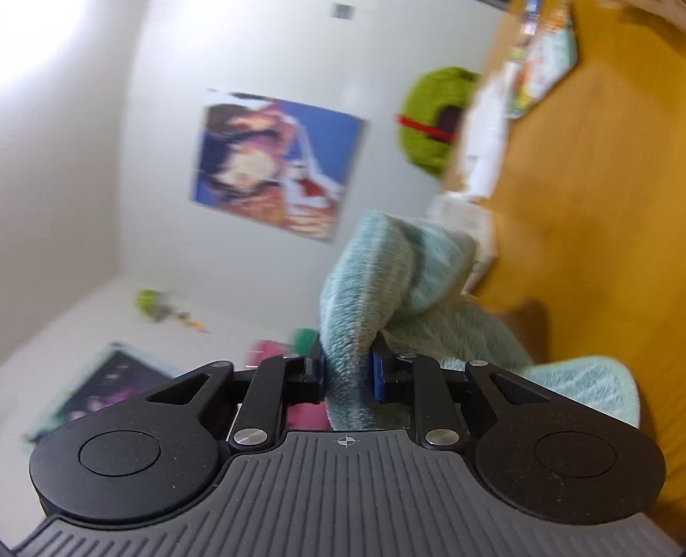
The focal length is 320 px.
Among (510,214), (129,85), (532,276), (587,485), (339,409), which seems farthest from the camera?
(129,85)

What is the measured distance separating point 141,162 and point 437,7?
6.593ft

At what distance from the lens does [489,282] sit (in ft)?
1.079

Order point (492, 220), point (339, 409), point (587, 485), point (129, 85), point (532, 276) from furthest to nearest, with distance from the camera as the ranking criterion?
point (129, 85), point (492, 220), point (532, 276), point (339, 409), point (587, 485)

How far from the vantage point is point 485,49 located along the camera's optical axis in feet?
3.898

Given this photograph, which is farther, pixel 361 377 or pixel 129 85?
pixel 129 85

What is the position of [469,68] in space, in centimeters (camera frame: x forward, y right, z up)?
(124.8, 60.6, 101.1)

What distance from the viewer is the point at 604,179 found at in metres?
0.157

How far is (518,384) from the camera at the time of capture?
73 mm

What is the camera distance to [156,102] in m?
1.583

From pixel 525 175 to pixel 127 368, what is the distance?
6.664ft

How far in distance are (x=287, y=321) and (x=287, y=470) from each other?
2056 mm

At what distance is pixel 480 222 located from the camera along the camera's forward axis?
0.353m

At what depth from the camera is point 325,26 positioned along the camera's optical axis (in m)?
1.294

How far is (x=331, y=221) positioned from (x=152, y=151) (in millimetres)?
1281

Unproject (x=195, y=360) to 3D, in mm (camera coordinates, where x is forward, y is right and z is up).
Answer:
(1812, -908, -509)

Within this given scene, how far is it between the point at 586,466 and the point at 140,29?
2.541m

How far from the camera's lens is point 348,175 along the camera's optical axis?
1611 mm

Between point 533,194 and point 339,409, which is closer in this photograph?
point 339,409

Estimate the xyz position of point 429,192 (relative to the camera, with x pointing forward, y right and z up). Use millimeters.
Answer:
(1571, 437, 437)

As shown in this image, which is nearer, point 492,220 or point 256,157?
point 492,220

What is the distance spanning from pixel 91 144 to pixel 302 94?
4.638 ft

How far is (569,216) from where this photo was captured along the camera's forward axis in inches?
7.83
